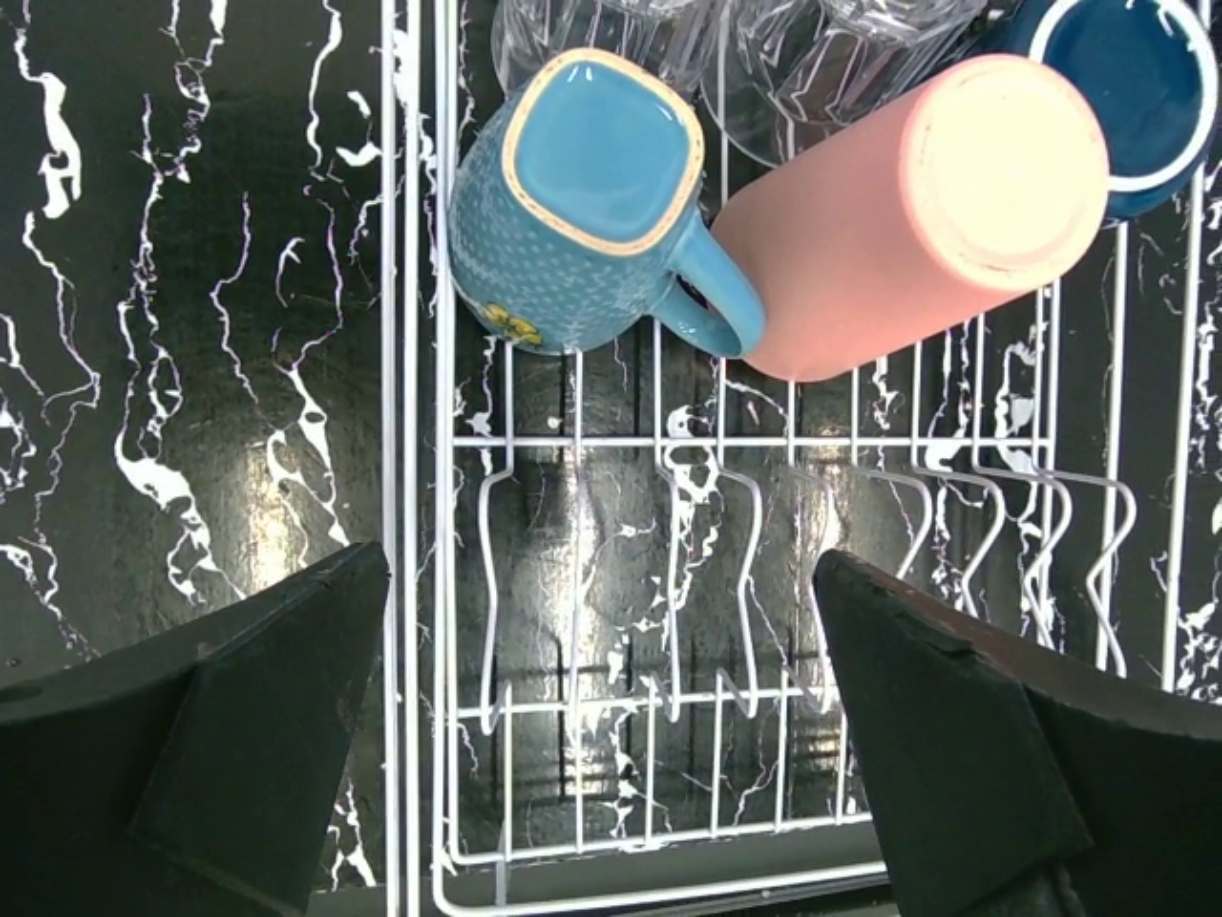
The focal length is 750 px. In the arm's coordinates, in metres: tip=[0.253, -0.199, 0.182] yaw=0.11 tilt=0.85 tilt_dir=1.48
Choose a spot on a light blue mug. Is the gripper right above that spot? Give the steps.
Light blue mug: pixel (573, 201)
Spot straight below the gripper: (519, 494)
Offset right in the picture: about 0.001 m
Offset up in the picture: about 0.085 m
Picture right, in the arm's axes = (cos(yaw), sin(yaw)) = (cos(0.11), sin(0.11)) = (0.994, 0.110)
Picture up, in the arm's axes = (-sin(yaw), cos(yaw)) = (-0.110, 0.994)
Move = offset right * picture right + offset up * picture up = 0.001 * (0.994, 0.110) + 0.085 * (-0.110, 0.994) = (-0.008, 0.085) m
Goal = tip + move = (0.253, -0.199) + (-0.008, 0.085) = (0.245, -0.114) m
Length of the move = sqrt((-0.008)^2 + 0.085^2) = 0.085 m
Lined up (within 0.02 m)? 0.085 >= 0.02, so no
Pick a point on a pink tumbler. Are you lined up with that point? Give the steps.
Pink tumbler: pixel (917, 211)
Spot straight below the gripper: (519, 494)
Offset right in the picture: about 0.082 m
Offset up in the picture: about 0.081 m
Picture right, in the arm's axes = (cos(yaw), sin(yaw)) = (cos(0.11), sin(0.11)) = (0.994, 0.110)
Picture up, in the arm's axes = (-sin(yaw), cos(yaw)) = (-0.110, 0.994)
Move = offset right * picture right + offset up * picture up = 0.082 * (0.994, 0.110) + 0.081 * (-0.110, 0.994) = (0.073, 0.090) m
Goal = tip + move = (0.253, -0.199) + (0.073, 0.090) = (0.326, -0.109) m
Length of the move = sqrt(0.073^2 + 0.090^2) = 0.116 m
Lined up (within 0.02 m)? 0.116 >= 0.02, so no
